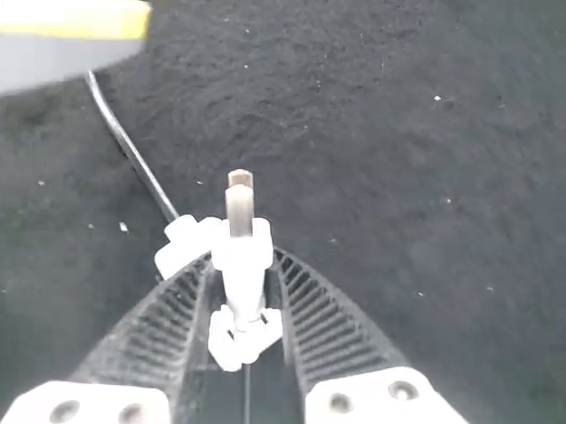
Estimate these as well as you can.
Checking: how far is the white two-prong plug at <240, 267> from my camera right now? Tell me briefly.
The depth is 11.4 cm.
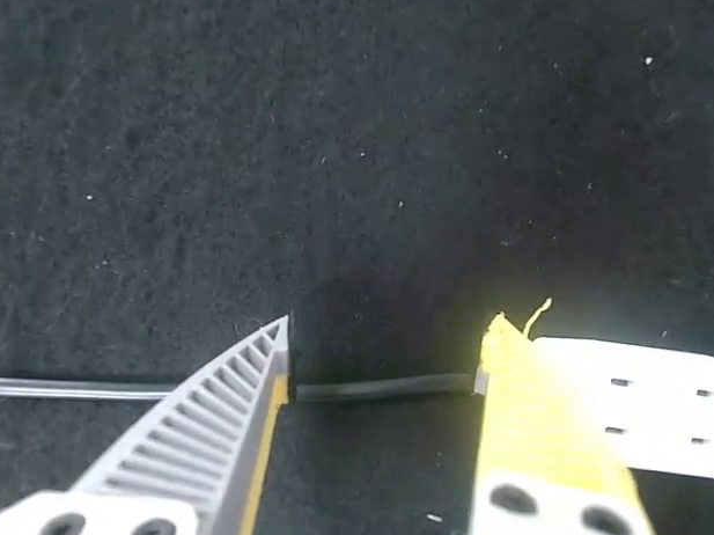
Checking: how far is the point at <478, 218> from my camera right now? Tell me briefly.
The depth is 15.2 cm.
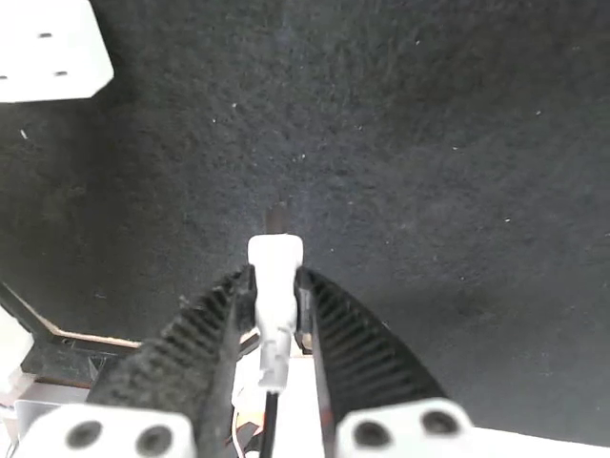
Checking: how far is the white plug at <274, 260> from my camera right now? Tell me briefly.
The depth is 12.9 cm.
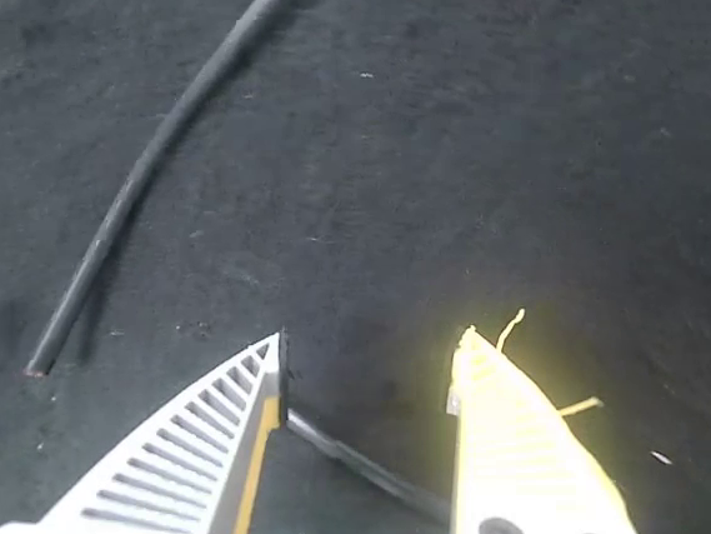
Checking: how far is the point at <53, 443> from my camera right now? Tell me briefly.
The depth is 14.6 cm.
